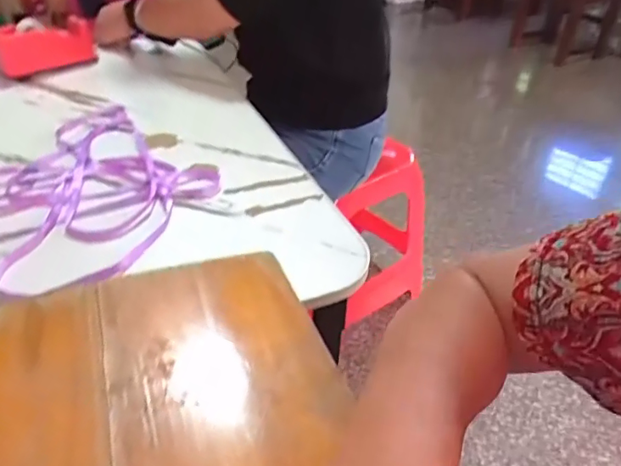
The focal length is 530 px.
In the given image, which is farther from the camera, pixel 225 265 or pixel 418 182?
pixel 418 182

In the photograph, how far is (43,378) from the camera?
0.335m

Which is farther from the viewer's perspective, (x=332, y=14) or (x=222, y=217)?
(x=332, y=14)

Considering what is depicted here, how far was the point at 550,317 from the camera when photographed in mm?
269

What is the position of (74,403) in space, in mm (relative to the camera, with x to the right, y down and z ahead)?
(-142, 103, 322)

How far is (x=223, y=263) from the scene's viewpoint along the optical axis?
17.15 inches

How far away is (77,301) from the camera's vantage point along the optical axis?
1.278 feet

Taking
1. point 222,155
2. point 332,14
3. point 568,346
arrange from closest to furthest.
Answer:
point 568,346 < point 222,155 < point 332,14

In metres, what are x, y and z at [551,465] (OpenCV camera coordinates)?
(0.502, 0.485, 1.092)

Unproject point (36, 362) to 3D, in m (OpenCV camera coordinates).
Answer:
(-0.177, 0.083, 0.345)

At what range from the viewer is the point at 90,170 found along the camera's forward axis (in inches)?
24.72

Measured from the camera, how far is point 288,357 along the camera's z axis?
1.180 ft

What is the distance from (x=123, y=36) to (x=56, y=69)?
0.492 feet

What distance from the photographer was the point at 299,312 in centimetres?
40.2

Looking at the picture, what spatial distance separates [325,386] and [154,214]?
1.015 feet

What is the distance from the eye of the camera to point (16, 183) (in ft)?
1.939

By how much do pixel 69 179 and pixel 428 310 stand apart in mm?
477

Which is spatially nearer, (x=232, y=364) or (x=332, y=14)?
(x=232, y=364)

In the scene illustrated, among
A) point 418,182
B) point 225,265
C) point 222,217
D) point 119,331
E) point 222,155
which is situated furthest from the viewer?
point 418,182

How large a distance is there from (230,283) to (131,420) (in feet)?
0.427

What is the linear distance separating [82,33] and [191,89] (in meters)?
0.226

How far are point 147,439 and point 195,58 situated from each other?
0.804m

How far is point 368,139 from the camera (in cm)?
100.9
